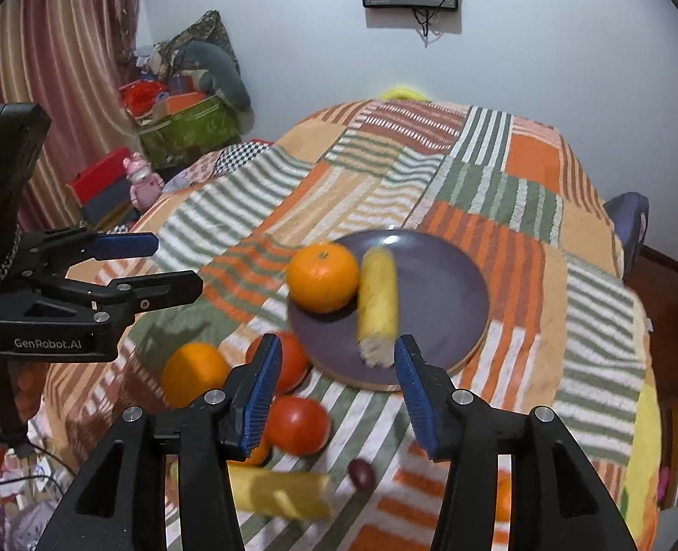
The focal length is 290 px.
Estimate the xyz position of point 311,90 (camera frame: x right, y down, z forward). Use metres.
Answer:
(-0.137, -0.936, 1.231)

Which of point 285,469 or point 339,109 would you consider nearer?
point 285,469

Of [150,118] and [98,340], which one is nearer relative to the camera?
[98,340]

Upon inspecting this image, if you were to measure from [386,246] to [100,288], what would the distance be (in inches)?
10.89

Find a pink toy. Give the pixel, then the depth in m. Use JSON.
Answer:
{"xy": [142, 181], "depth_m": 0.769}

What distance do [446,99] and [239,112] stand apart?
1.130 meters

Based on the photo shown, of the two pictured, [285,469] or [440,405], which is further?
[285,469]

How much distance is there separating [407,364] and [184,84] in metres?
1.673

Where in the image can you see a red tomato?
(288, 360)

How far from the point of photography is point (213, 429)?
6.1cm

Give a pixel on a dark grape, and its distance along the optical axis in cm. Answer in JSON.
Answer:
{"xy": [362, 474], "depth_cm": 15.6}

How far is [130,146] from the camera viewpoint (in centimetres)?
120.9

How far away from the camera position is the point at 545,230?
0.341 metres

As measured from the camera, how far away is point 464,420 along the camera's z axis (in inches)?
2.51

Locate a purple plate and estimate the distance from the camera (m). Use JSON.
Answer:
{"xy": [441, 281], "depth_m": 0.275}

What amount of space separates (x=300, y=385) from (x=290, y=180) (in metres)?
0.336

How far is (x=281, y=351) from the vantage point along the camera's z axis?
11.0 centimetres

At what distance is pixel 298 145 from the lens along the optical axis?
0.484 metres

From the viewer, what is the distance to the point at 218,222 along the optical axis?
383 millimetres

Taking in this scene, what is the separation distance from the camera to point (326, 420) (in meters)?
0.175

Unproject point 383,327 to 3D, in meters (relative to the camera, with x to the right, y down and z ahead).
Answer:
(0.034, 0.040, 0.217)
